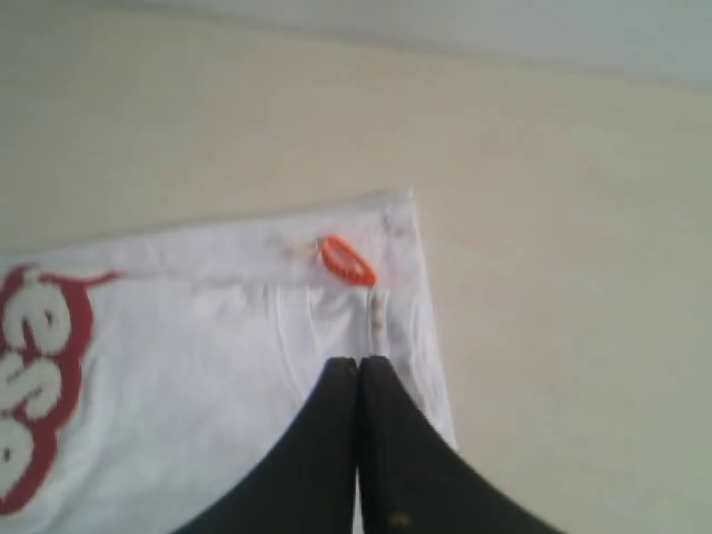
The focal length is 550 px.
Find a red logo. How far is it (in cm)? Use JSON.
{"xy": [46, 308], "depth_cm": 38.5}
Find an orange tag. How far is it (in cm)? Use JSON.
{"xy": [345, 261], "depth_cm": 37.0}
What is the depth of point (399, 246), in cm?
37.2
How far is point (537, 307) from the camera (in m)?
0.339
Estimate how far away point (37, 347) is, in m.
0.372
